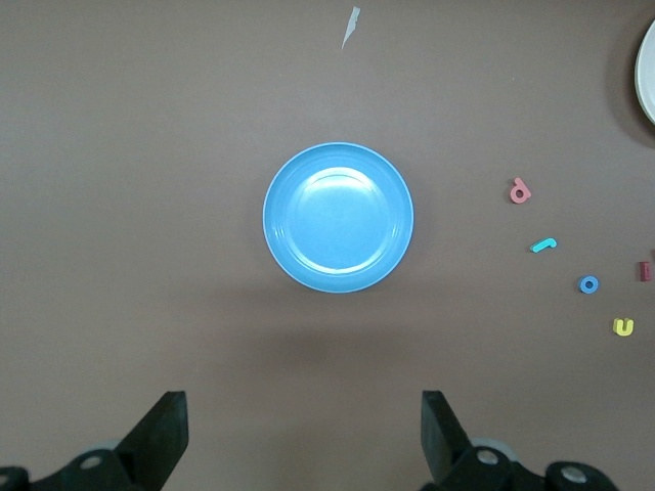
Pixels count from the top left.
> Distance and direction, both horizontal and vertical, from the gripper's aim to the blue plate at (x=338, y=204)?
20 millimetres to the right, then 91 millimetres up
> I need the approach-axis distance from the fingertips to the blue plate.
383 millimetres
